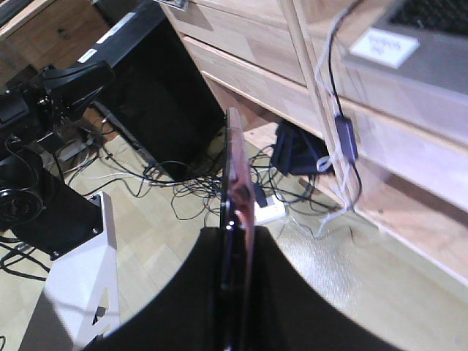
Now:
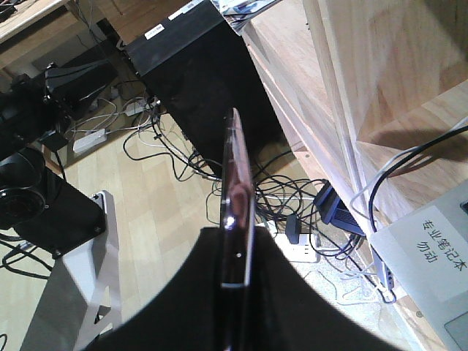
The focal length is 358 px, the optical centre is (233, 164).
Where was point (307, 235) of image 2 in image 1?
[273, 196]
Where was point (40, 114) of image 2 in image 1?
moved
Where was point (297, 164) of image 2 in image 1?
hidden
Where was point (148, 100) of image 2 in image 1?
[82, 139]
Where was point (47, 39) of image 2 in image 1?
out of view
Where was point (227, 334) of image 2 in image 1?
on the gripper
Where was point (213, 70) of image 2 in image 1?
[153, 76]
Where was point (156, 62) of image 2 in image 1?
hidden
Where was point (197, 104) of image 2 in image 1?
[144, 111]
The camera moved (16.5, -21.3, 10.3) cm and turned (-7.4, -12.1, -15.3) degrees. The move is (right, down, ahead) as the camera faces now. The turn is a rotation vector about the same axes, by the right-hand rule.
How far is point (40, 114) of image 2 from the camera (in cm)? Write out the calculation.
In image 1: it moved, so can't triangulate
Estimated depth ~ 39.4 cm
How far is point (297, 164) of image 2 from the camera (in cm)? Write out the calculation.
In image 1: hidden, so can't triangulate
Estimated depth ~ 141.3 cm
